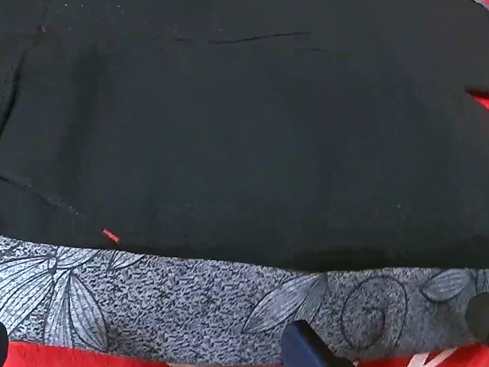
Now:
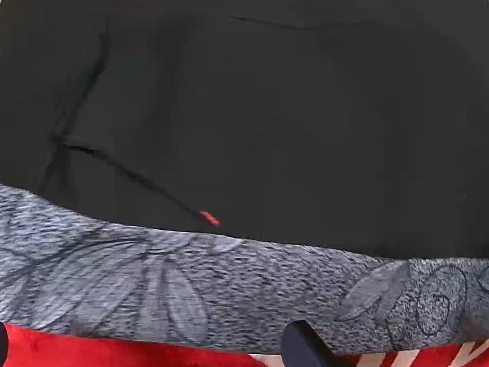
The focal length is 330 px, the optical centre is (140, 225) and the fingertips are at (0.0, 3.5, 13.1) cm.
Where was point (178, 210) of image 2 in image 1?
[84, 229]
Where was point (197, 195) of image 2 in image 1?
[101, 215]
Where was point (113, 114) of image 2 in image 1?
[27, 145]
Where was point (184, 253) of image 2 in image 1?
[86, 268]
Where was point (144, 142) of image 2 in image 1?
[56, 168]
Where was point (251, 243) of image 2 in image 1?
[150, 258]
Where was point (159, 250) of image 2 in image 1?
[65, 265]
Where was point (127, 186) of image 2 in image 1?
[41, 208]
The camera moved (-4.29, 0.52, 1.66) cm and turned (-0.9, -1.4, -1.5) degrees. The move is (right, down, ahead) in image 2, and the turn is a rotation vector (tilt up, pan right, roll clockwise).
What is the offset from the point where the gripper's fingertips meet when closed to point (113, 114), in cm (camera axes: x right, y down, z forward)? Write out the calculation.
In image 1: (27, 145)
Lens distortion: too large to triangulate
Depth ≈ 14.6 cm
Right of the camera ≈ -1.2 cm
Down from the camera ≈ -5.1 cm
Offset = (right, down, depth) − fingertips = (-1.2, -5.1, 14.6) − (0.0, 3.5, 13.1) = (-1.2, -8.6, 1.5) cm
Between the fingers? no
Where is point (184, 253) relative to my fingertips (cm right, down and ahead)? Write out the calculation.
In image 1: (86, 268)
Lens distortion: small
Without the rotation = (86, 268) rotated by (0.9, 1.4, 1.5) degrees = (93, 261)
Disparity in x = 93 − 184 = -91 px
Pixels from centre = 93 − 140 = -47 px
Depth = (focal length × move right − pixels from centre × move ahead) / disparity = (330 × (-4.29) − (-47) × 1.66) / (-91) = (-1415.7 − (-78.02)) / (-91) = -1337.68 / (-91) = 14.7 cm
Right of the camera = (x − centre x) × depth / focal length = (184 − 140) × 14.7 / 330 = 2.0 cm
Down from the camera = (y − centre y) × depth / focal length = (253 − 225) × 14.7 / 330 = 1.2 cm
Offset = (right, down, depth) − fingertips = (2.0, 1.2, 14.7) − (0.0, 3.5, 13.1) = (2.0, -2.3, 1.6) cm
Between the fingers? no
